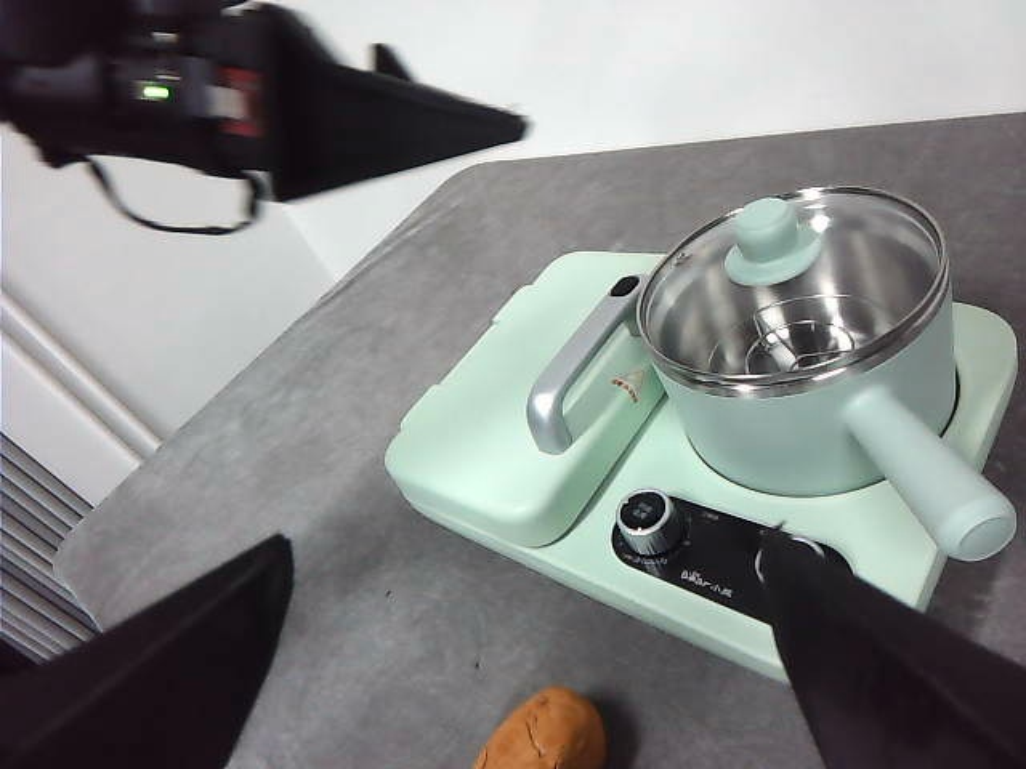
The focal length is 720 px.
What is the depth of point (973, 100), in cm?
66.8
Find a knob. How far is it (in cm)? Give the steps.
Location: (650, 521)
Edge pixels: (630, 494), (668, 550)
Apparent size = √((668 − 630)² + (550 − 494)²) = 68 px
Actual size ≈ 3.8 cm
Depth = focal length × actual size / apparent size = 720 × 3.8 / 68 = 40.2 cm
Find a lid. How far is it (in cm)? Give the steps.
Location: (799, 289)
Edge pixels: (762, 198), (824, 379)
Apparent size = √((824 − 762)² + (379 − 198)²) = 191 px
Actual size ≈ 9.6 cm
Depth = focal length × actual size / apparent size = 720 × 9.6 / 191 = 36.2 cm
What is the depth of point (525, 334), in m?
0.565
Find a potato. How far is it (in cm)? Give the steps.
Location: (553, 732)
Edge pixels: (497, 728), (603, 728)
Apparent size = 603 − 497 = 106 px
Actual size ≈ 5.6 cm
Depth = focal length × actual size / apparent size = 720 × 5.6 / 106 = 38.0 cm
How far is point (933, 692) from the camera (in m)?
0.077
